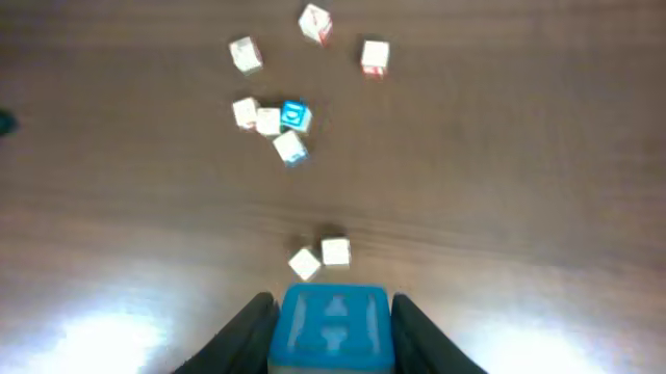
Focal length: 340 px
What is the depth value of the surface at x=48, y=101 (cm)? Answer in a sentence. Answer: From where the picture was taken, the surface at x=48, y=101 is about 53.9 centimeters away.
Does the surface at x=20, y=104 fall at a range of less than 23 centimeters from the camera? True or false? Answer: false
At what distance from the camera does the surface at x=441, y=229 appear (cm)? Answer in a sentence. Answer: The surface at x=441, y=229 sits 42.8 centimeters from the camera.
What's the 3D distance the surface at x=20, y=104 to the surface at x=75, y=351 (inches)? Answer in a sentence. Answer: From the surface at x=20, y=104 to the surface at x=75, y=351 it is 16.0 inches.
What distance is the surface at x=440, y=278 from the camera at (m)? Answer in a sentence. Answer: The camera is separated from the surface at x=440, y=278 by 0.425 meters.
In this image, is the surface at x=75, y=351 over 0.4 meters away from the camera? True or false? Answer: true
